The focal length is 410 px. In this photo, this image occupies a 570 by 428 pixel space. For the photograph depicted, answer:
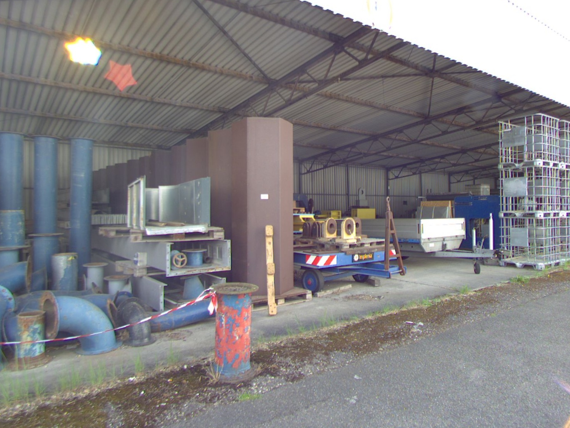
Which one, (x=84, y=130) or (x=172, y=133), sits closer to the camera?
(x=84, y=130)

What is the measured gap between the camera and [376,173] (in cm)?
2678

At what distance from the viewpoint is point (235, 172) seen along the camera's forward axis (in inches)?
245

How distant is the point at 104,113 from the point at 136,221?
9.45 meters

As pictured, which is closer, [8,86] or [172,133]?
[8,86]

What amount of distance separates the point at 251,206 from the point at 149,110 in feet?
31.0

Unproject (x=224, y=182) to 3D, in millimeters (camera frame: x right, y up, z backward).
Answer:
(-1006, 505, -6803)

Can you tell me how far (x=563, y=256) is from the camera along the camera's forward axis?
10070mm

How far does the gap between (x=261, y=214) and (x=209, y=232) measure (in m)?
0.80

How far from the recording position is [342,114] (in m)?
15.5

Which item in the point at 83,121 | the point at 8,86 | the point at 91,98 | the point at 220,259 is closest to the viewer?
the point at 220,259

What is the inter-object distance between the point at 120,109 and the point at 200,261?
384 inches

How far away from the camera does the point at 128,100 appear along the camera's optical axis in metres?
12.8

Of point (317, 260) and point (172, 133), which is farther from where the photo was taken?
point (172, 133)

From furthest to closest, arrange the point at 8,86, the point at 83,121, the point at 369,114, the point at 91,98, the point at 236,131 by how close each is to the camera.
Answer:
the point at 369,114 → the point at 83,121 → the point at 91,98 → the point at 8,86 → the point at 236,131

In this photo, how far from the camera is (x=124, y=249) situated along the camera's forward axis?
6.81 m

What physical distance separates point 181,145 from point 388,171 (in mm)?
21003

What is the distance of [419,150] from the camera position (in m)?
23.2

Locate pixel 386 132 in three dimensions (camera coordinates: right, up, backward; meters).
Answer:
(4.54, 3.48, -17.88)

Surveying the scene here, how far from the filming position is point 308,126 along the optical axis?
16984mm

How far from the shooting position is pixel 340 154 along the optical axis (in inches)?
901

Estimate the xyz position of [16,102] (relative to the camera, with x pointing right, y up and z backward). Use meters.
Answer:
(-7.97, 3.18, -12.41)

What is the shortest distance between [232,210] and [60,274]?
8.20 ft
